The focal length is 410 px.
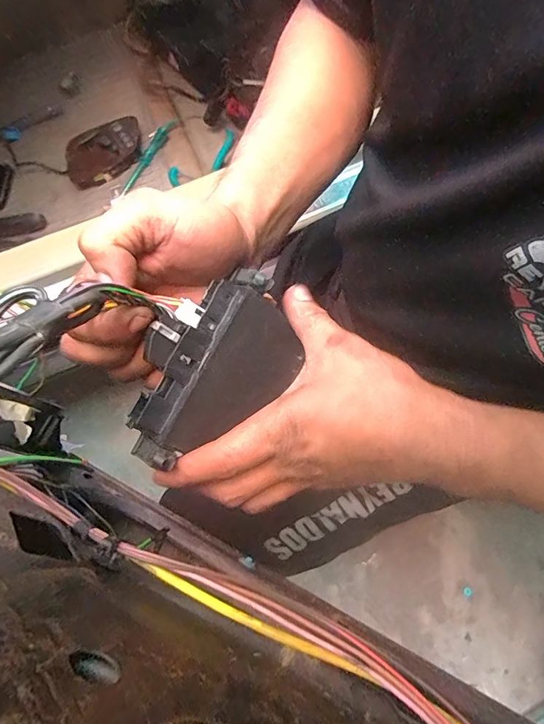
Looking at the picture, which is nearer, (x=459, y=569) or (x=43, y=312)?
(x=43, y=312)

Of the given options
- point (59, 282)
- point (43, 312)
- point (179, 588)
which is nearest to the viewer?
point (43, 312)

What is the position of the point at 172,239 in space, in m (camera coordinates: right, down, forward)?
(-0.051, -0.063, 0.215)

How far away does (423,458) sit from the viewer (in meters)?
0.208

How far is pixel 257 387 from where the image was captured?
0.252 m

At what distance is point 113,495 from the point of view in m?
0.370

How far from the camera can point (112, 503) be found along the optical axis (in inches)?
14.32

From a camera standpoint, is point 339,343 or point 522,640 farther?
point 522,640

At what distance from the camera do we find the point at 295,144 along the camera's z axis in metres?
0.287

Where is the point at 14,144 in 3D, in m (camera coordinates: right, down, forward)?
(-0.440, -0.373, 0.737)

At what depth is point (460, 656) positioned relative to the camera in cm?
60.8

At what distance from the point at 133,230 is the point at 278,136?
139 mm

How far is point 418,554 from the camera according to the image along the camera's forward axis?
679 mm

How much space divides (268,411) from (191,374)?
49 mm

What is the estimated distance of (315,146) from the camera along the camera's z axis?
29.8cm

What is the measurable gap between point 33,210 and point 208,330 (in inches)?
23.66

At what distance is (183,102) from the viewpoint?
2.321 ft

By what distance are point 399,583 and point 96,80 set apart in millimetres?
1027

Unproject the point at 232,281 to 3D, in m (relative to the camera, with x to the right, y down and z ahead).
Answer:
(-0.023, -0.049, 0.250)

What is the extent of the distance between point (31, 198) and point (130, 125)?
200 mm

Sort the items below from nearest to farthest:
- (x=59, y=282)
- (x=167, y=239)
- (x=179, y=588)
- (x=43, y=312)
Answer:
(x=43, y=312), (x=179, y=588), (x=167, y=239), (x=59, y=282)

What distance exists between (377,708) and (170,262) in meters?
0.237

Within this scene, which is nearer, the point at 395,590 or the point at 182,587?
the point at 182,587
